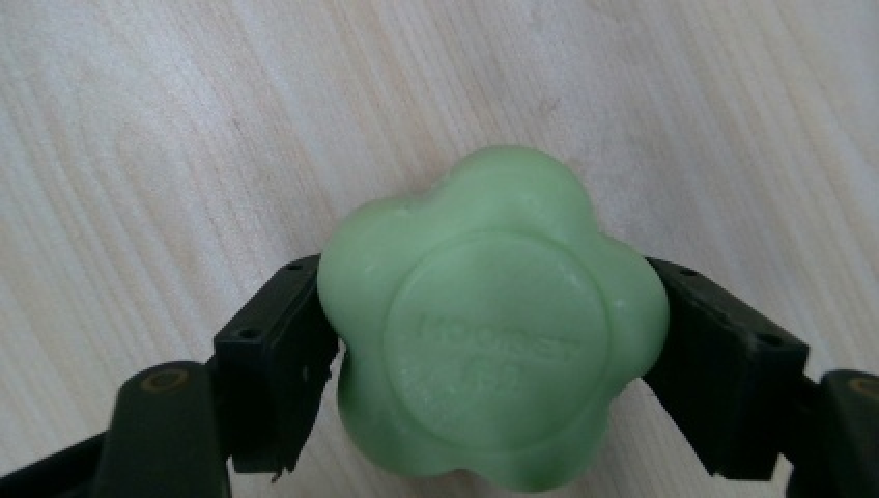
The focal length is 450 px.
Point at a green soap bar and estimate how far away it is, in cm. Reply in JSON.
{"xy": [496, 308], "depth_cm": 6.2}
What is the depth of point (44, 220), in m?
0.104
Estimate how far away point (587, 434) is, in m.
0.066
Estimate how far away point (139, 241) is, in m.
0.106
